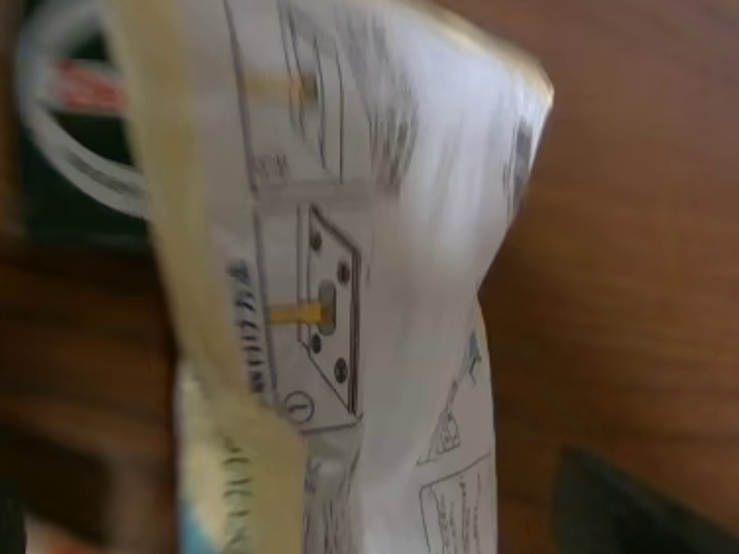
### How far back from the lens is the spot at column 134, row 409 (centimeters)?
The camera sees the spot at column 134, row 409 at a depth of 14.9 centimeters.

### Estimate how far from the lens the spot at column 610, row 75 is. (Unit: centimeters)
The spot at column 610, row 75 appears at a camera distance of 25.2 centimeters.

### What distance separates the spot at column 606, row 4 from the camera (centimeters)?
The depth of the spot at column 606, row 4 is 25.5 centimeters.

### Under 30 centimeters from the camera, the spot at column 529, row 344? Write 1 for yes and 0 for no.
1

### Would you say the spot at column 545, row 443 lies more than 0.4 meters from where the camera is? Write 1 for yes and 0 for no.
0

